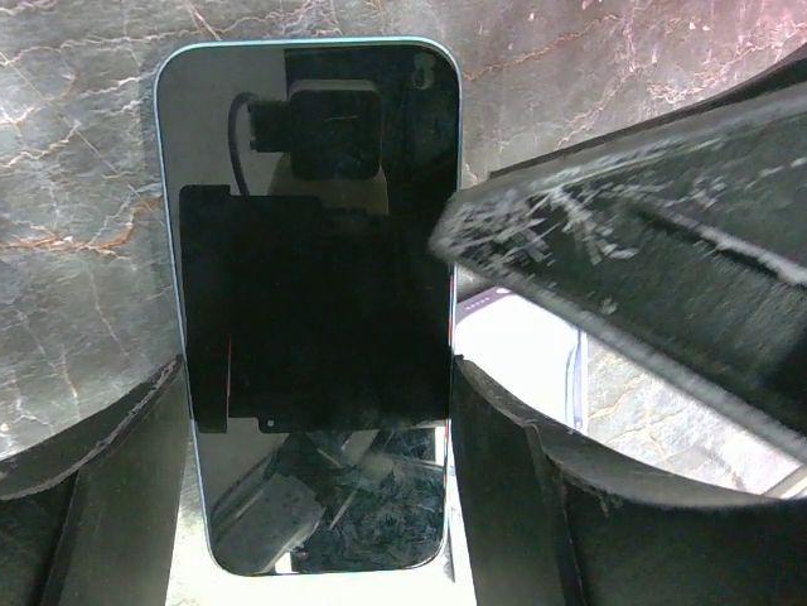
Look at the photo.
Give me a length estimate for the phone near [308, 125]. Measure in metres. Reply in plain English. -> In the real world, the longest dimension of the phone near [308, 125] is about 0.144 metres.
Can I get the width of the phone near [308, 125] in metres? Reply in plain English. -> The estimated width of the phone near [308, 125] is 0.070 metres.
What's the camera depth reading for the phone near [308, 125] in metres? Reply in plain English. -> The image puts the phone near [308, 125] at a depth of 0.130 metres.
